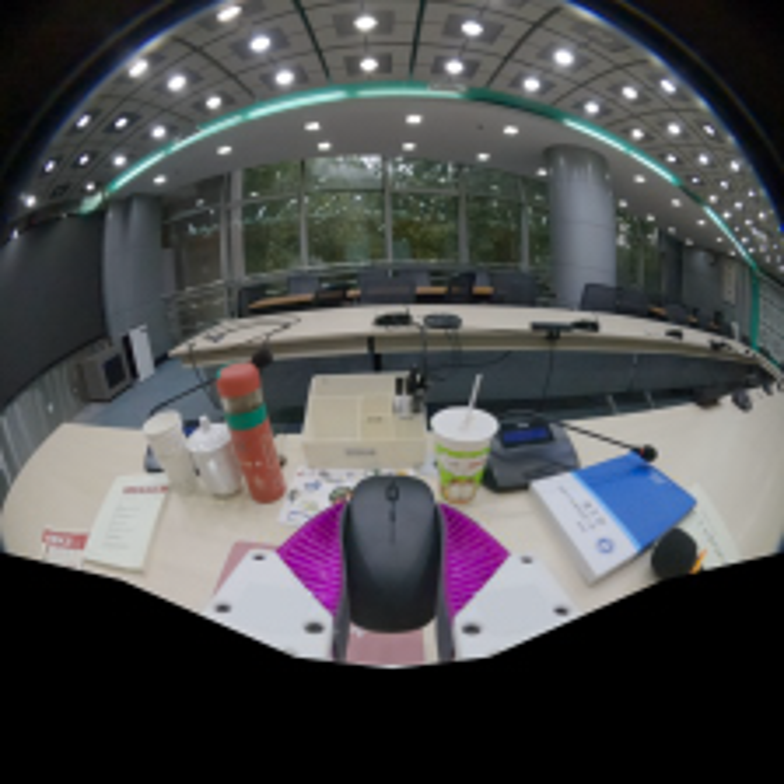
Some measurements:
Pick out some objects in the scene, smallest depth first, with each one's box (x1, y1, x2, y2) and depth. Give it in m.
- blue and white book: [532, 452, 696, 584]; 0.344 m
- red thermos bottle: [217, 364, 287, 504]; 0.381 m
- paper cup with straw: [430, 378, 497, 504]; 0.385 m
- black conference microphone: [553, 420, 658, 462]; 0.416 m
- black conference microphone: [252, 343, 273, 371]; 0.487 m
- beige desk organizer: [301, 374, 427, 469]; 0.562 m
- black office chair: [360, 270, 416, 304]; 2.484 m
- black office chair: [312, 284, 350, 308]; 2.543 m
- black office chair: [444, 273, 476, 304]; 2.679 m
- black office chair: [578, 284, 616, 312]; 2.855 m
- black office chair: [490, 273, 539, 304]; 2.865 m
- black office chair: [616, 287, 648, 318]; 3.224 m
- black office chair: [234, 284, 270, 318]; 4.008 m
- black office chair: [287, 273, 318, 294]; 4.014 m

